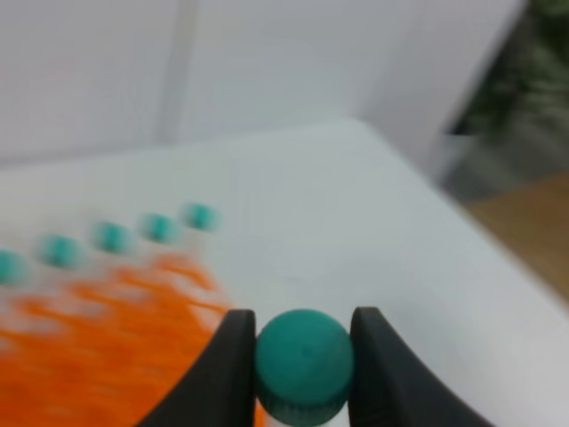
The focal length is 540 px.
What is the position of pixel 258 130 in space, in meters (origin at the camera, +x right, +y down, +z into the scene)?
(-0.034, -0.108, 0.729)

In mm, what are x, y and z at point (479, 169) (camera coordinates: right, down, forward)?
(834, -175, 2314)

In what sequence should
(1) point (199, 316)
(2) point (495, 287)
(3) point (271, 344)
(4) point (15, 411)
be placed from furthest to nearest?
1. (2) point (495, 287)
2. (1) point (199, 316)
3. (4) point (15, 411)
4. (3) point (271, 344)

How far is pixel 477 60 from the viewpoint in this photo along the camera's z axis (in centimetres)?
95.9

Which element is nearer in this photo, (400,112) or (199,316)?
(199,316)

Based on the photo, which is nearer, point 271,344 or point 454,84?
point 271,344

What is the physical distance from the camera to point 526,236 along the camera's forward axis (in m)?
1.970

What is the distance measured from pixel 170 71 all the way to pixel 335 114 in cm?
31.5

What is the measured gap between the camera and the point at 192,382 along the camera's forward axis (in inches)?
3.30

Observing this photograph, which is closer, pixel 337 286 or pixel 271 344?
pixel 271 344

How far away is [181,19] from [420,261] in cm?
39.3

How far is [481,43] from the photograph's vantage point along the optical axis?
3.031ft

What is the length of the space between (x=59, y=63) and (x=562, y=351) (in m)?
0.622

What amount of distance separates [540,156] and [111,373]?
2.577 m

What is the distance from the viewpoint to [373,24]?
2.349 feet

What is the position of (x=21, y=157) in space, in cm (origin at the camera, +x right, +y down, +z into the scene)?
(-25.8, -5.2, 53.9)

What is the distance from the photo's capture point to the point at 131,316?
1.440ft

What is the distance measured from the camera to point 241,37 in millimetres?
594

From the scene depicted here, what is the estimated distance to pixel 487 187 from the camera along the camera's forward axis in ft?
7.302

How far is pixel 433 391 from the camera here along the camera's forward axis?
0.080 meters

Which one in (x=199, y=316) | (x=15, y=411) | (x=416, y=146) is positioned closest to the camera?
(x=15, y=411)

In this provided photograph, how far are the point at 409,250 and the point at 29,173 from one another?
44.2 cm

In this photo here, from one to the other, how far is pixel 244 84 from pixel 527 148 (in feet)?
7.428
